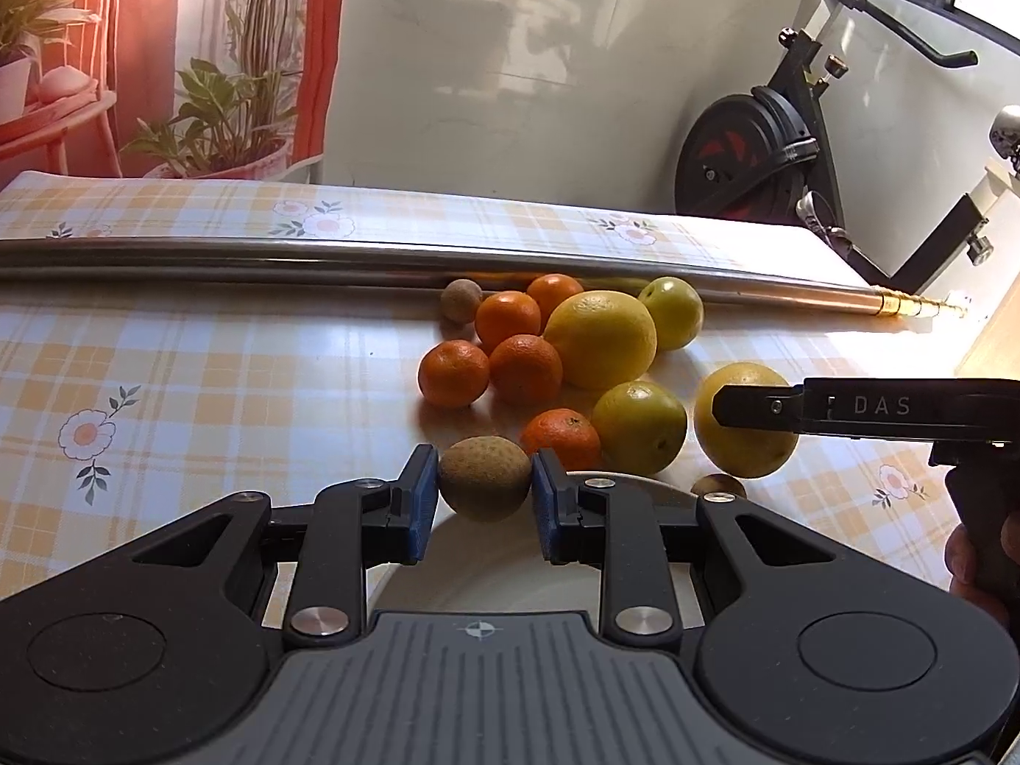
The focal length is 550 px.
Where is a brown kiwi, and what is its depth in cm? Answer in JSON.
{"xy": [485, 479], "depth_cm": 13.2}
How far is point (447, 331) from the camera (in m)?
0.322
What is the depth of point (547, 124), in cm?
144.2
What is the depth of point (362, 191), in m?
0.452
